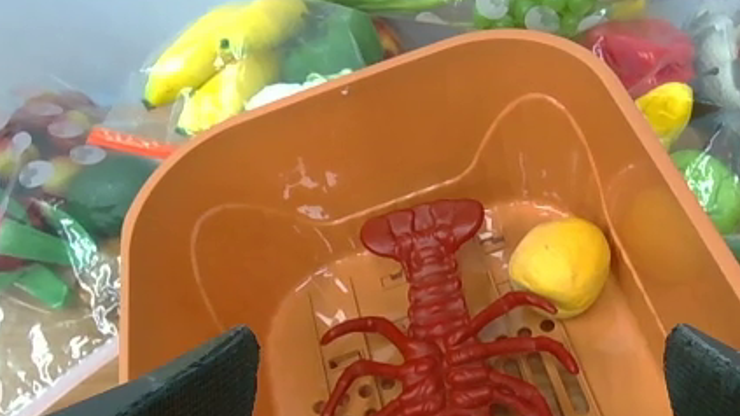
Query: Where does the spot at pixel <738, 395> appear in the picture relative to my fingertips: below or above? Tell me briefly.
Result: In the picture, the spot at pixel <738, 395> is below the fingertips.
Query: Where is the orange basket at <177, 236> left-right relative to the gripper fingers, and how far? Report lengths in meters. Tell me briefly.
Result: Should be 0.163 m left.
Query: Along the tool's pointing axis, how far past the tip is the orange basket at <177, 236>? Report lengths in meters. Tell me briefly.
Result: About 0.174 m.
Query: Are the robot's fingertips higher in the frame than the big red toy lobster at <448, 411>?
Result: Yes.
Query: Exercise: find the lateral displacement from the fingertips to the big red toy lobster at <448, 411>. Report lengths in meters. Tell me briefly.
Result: It comes to 0.009 m left.
